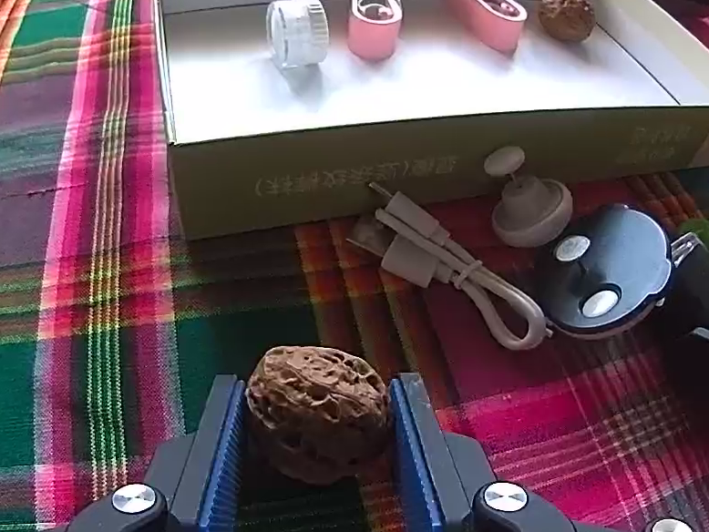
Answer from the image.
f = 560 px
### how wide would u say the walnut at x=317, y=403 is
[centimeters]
2.8 cm.

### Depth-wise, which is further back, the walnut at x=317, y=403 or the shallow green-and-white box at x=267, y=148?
The shallow green-and-white box.

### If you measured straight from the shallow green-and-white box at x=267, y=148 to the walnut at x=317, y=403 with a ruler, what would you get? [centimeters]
6.6 cm.

